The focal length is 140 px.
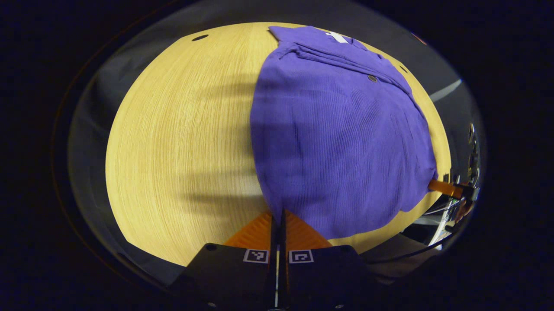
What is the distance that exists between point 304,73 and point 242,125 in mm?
128

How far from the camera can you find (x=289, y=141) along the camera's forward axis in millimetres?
149

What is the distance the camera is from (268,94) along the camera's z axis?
0.527 feet

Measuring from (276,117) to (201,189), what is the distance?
5.03 inches

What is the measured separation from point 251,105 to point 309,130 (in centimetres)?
7.8

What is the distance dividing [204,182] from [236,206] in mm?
47

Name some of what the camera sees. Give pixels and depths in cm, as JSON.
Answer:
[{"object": "table", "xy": [173, 142], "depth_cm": 14.5}, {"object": "purple garment", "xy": [337, 142], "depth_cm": 14.6}]

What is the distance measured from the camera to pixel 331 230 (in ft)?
0.45

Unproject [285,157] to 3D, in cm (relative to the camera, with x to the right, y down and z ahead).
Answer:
(0.9, -0.2, 14.6)

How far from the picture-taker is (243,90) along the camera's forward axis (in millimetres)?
163

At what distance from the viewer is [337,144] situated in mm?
146

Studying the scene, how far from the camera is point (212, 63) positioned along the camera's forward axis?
0.563ft

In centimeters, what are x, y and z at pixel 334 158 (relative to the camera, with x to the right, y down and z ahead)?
(6.3, 0.0, 14.4)

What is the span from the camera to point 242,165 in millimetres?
147

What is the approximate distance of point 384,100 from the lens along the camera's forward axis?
0.17 meters
